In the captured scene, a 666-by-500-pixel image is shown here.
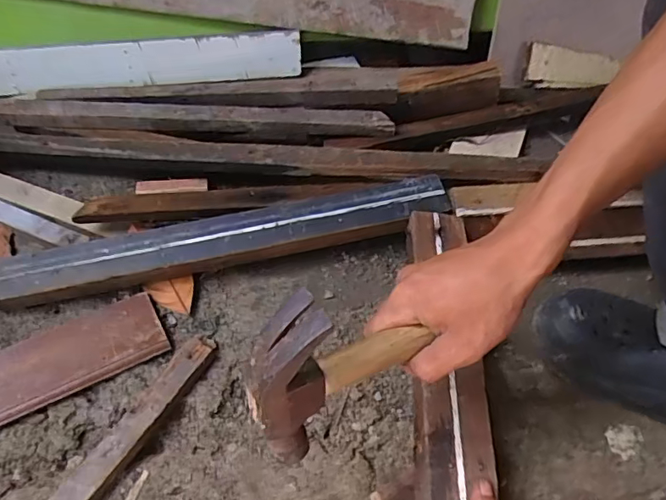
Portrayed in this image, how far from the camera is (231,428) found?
0.53 m

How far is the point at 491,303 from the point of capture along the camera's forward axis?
0.34 metres

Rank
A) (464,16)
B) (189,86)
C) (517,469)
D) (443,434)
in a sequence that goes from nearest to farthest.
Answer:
(443,434)
(517,469)
(189,86)
(464,16)

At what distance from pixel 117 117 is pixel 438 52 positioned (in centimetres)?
50.8

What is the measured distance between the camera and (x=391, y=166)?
2.173ft

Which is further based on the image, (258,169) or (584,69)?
(584,69)

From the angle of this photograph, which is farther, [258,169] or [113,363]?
[258,169]

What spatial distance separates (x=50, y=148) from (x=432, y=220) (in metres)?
0.52

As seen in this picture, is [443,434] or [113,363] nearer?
[443,434]

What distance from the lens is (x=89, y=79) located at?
75.7 centimetres

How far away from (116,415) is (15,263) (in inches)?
8.62

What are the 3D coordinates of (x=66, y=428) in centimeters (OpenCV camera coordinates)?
(-28.3, 18.9, 52.6)

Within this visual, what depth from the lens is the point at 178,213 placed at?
631 millimetres

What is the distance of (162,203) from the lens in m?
0.62

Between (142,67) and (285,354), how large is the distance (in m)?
0.63

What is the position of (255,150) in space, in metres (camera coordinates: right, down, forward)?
(-0.103, -0.132, 0.674)

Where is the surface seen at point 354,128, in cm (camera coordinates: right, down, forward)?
(3.0, -17.7, 74.9)

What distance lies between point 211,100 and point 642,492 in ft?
2.28

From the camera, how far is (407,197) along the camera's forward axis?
25.00 inches

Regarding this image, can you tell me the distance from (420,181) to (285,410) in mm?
401

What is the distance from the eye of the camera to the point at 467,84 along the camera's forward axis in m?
0.77

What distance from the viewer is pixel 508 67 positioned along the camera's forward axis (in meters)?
0.86

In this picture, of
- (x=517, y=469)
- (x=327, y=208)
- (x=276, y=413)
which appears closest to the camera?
(x=276, y=413)
